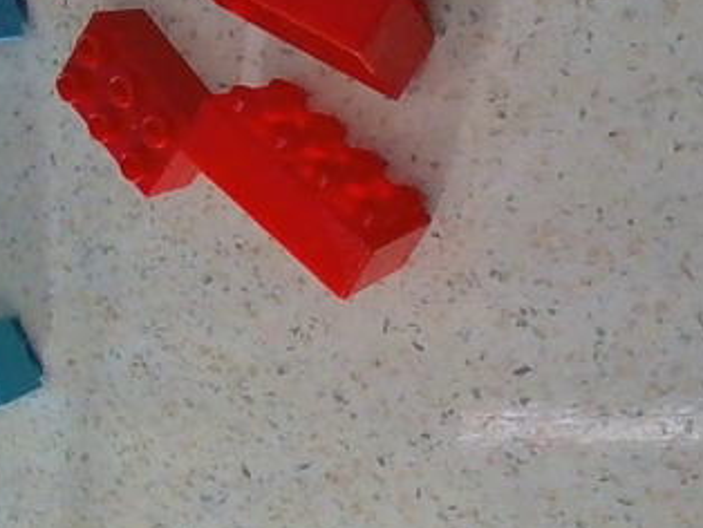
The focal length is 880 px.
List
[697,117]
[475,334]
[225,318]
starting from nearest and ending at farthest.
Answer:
[697,117]
[475,334]
[225,318]

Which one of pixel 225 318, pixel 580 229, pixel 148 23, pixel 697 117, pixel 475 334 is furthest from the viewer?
pixel 225 318

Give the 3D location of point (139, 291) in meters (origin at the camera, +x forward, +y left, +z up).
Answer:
(0.327, 0.075, -0.010)

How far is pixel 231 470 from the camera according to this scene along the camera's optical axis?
32.8 cm

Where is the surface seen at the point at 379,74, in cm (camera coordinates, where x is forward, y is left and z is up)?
(21.7, -0.7, 4.6)

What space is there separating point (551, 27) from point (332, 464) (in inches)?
6.38

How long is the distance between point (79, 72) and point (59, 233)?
3.24 inches

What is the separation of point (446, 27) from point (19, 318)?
230 millimetres

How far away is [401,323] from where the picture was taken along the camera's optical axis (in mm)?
264

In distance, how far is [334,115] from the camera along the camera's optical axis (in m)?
0.256

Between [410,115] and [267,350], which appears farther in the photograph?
[267,350]

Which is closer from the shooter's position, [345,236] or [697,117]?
[697,117]

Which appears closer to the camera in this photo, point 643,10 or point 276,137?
point 643,10

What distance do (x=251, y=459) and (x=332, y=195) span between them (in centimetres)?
12.7

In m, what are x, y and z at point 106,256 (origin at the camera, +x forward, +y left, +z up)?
(0.331, 0.088, 0.003)

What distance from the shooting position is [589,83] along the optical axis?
210mm

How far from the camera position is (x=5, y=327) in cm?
36.8

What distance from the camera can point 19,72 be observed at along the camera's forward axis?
0.327 m

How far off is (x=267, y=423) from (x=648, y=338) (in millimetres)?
143

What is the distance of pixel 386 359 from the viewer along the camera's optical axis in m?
0.271

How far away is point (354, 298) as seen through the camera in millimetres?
271

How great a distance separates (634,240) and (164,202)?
16.2 centimetres

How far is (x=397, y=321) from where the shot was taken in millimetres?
265
